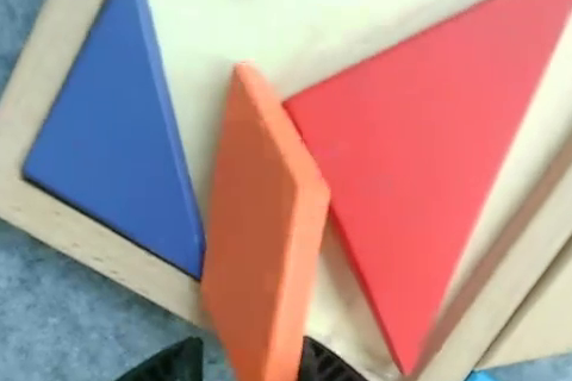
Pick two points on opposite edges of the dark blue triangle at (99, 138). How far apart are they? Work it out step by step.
Physical size ≈ 3.2 cm
Endpoints: (27, 157), (176, 120)
Size in pixels = √((176 - 27)² + (157 - 120)²) = 154 px
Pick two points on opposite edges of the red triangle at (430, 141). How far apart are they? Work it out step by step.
Physical size ≈ 4.4 cm
Endpoints: (308, 88), (498, 171)
Size in pixels = √((498 - 308)² + (171 - 88)²) = 207 px
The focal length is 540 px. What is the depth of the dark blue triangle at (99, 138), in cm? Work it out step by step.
Distance from the camera = focal length × physical size / size in pixels = 540 × 3.2 / 154 = 11.2 cm
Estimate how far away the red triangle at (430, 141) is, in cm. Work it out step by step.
Distance from the camera = focal length × physical size / size in pixels = 540 × 4.4 / 207 = 11.5 cm
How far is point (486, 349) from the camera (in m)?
0.124
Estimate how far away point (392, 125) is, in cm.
11.1
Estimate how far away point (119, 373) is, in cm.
13.4
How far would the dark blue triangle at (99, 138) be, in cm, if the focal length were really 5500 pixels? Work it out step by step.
Distance from the camera = focal length × physical size / size in pixels = 5500 × 3.2 / 154 = 114.3 cm
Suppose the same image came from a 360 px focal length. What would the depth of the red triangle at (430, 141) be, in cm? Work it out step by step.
Distance from the camera = focal length × physical size / size in pixels = 360 × 4.4 / 207 = 7.7 cm
